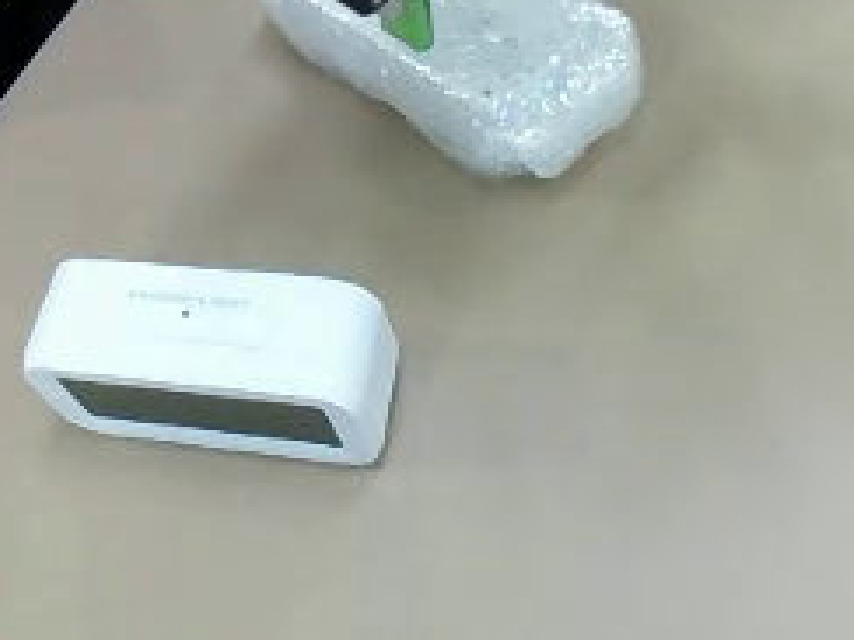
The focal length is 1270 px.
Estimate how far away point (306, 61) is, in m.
0.58
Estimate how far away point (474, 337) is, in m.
0.51
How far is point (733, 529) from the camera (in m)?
0.47
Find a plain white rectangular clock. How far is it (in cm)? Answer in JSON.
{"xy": [208, 358], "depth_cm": 45.0}
